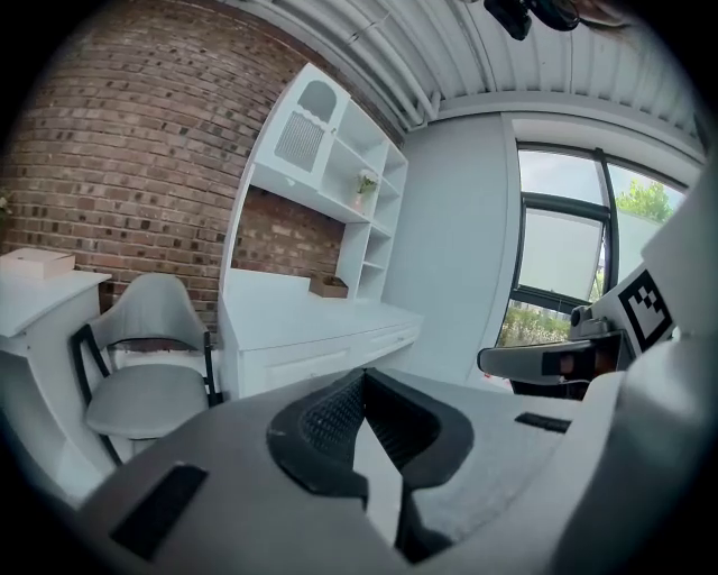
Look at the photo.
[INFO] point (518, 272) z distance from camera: 1.103m
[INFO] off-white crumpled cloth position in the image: Not in view
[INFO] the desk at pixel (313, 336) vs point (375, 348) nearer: The desk at pixel (313, 336)
